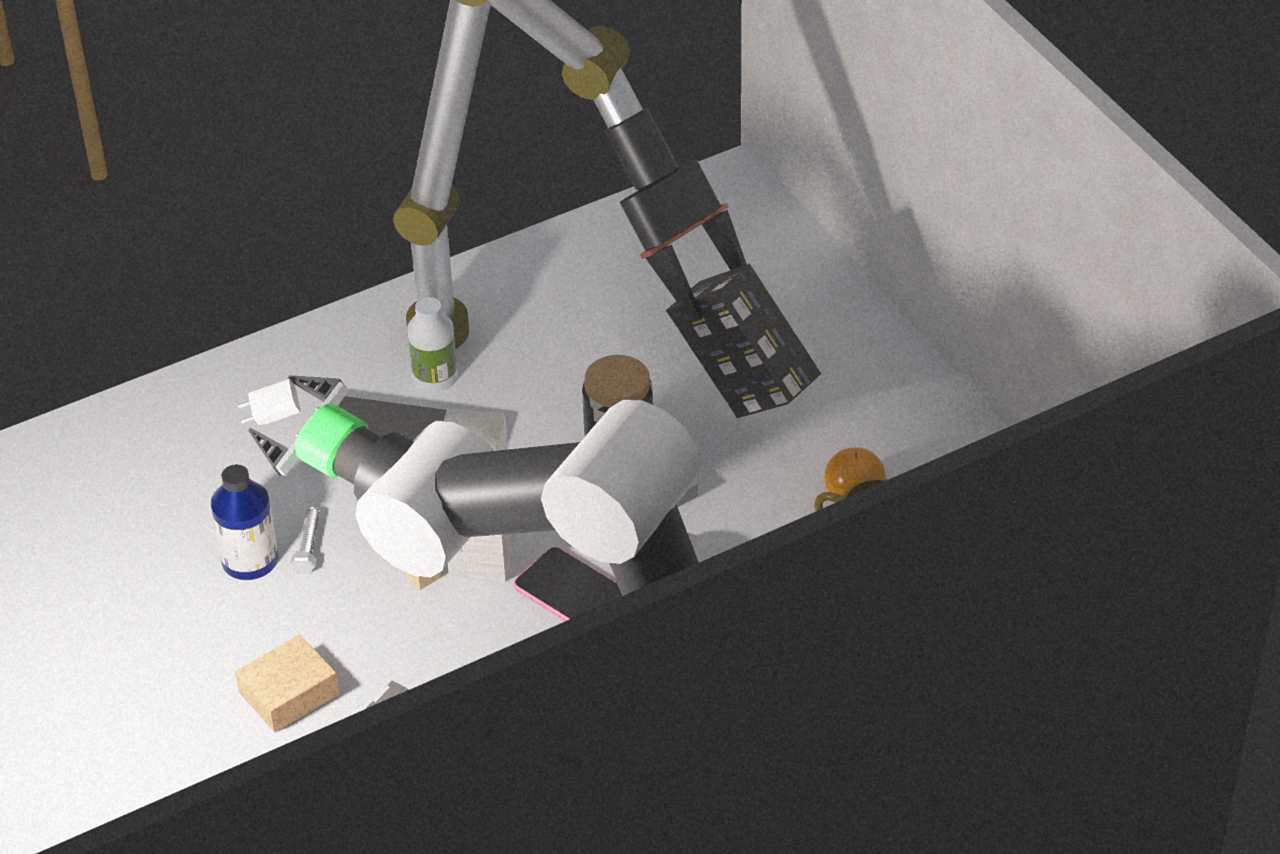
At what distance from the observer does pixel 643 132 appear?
324.4 cm

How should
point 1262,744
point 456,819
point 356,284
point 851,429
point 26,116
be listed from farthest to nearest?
point 26,116, point 356,284, point 1262,744, point 851,429, point 456,819

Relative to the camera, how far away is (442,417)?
339.6cm

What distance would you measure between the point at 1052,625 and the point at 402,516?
2.119 feet

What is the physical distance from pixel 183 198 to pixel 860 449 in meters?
2.006

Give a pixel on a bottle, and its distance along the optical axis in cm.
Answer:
[243, 525], 319.2 cm

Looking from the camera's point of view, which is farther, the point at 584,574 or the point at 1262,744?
the point at 1262,744

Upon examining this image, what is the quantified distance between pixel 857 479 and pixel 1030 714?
1.409 feet

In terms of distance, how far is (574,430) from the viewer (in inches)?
134.22

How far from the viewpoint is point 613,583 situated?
323.1 cm

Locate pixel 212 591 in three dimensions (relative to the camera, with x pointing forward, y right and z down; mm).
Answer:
(3246, -476, 183)

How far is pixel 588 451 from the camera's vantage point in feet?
8.988

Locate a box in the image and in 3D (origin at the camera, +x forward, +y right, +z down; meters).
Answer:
(287, 683), at (3.103, -0.375, 0.273)

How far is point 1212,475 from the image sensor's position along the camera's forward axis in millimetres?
2822

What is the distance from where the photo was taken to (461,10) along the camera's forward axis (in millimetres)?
3115

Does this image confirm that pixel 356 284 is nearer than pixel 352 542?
No

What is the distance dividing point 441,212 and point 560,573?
44.9 cm

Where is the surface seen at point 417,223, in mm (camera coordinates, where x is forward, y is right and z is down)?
(3359, -256, -235)

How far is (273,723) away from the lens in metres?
3.093
